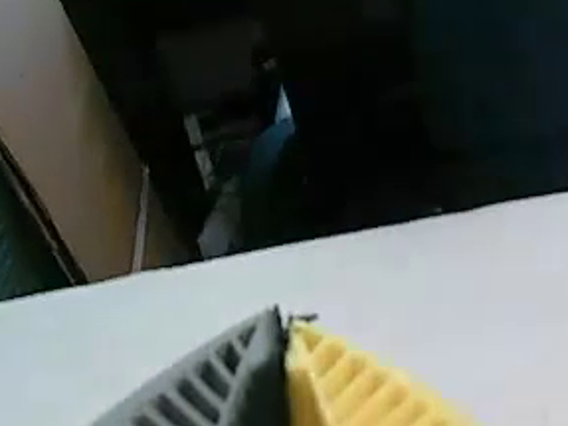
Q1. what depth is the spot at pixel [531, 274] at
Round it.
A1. ~44 cm.

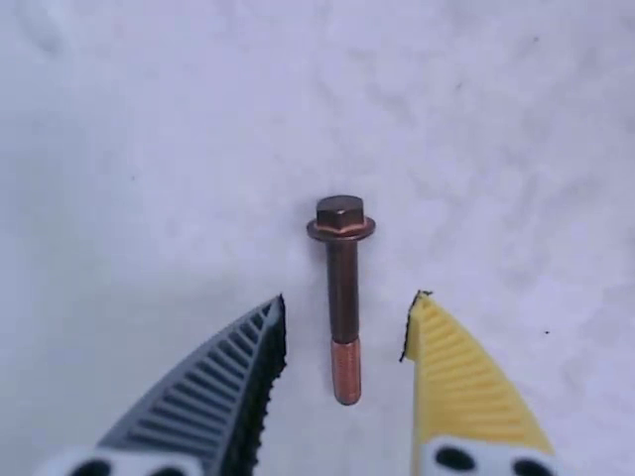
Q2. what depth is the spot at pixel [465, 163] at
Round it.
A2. ~14 cm.

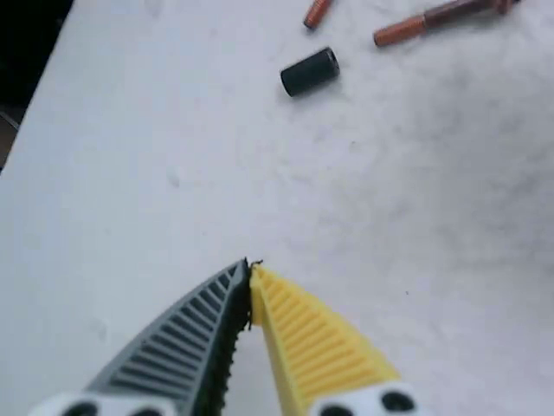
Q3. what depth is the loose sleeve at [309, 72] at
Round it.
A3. ~24 cm.

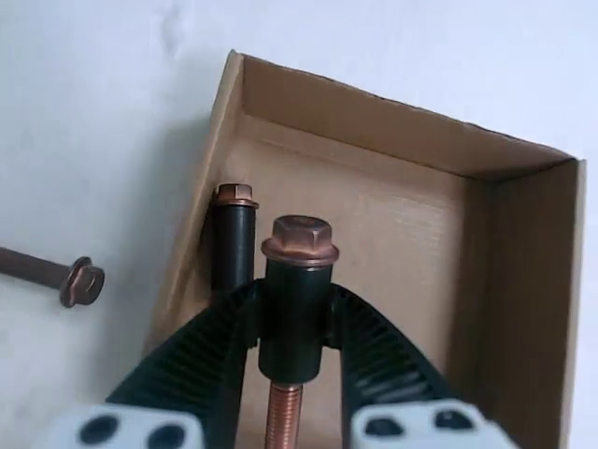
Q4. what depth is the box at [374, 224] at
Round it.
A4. ~20 cm.

